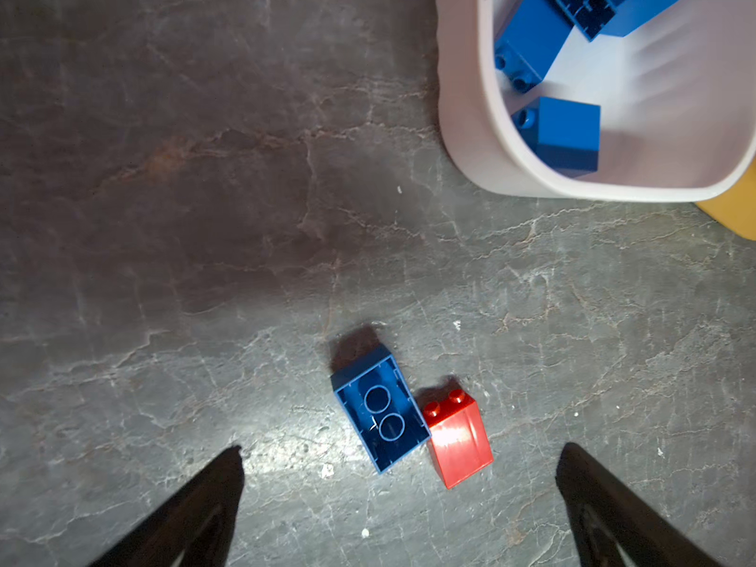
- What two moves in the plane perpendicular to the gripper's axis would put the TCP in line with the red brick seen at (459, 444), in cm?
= 3.4 to the right / 6.8 down
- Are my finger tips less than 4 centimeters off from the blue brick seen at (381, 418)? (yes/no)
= No
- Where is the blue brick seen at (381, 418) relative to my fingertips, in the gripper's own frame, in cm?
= 0.9 to the left / 4.0 down / 5.2 forward
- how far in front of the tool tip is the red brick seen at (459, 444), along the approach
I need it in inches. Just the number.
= 2.3
